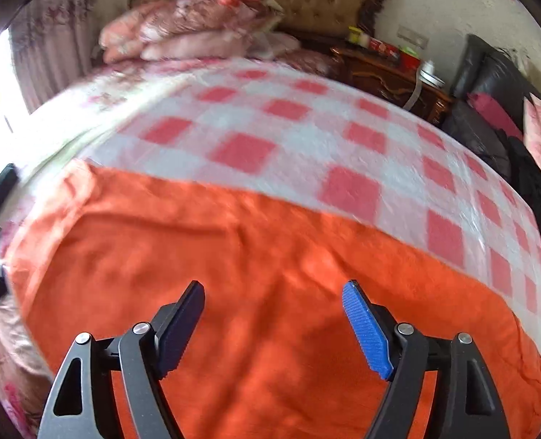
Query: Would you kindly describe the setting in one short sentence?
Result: It looks like a bedroom, with a checked cover spread over what seems to be a bed.
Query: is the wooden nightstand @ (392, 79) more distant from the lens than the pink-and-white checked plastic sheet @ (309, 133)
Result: Yes.
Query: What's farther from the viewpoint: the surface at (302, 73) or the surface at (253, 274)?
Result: The surface at (302, 73).
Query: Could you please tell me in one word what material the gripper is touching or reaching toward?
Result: Fabric
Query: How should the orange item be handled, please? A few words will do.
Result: Pinch an edge and lift gently.
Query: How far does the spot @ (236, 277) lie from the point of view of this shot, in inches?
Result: 5.4 in.
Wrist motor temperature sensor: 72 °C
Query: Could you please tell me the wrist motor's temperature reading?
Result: It reads 72 °C.
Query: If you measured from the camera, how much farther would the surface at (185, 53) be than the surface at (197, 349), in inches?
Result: 27.4 in.
